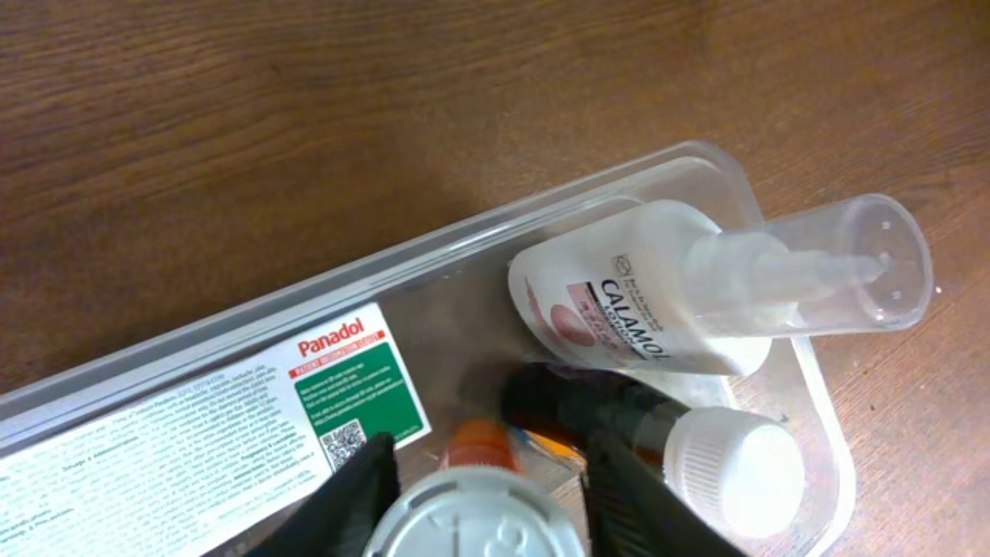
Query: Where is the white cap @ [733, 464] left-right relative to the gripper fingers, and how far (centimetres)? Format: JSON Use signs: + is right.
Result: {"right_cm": 5.9}
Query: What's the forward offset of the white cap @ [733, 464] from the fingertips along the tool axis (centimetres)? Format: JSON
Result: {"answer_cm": 1.9}
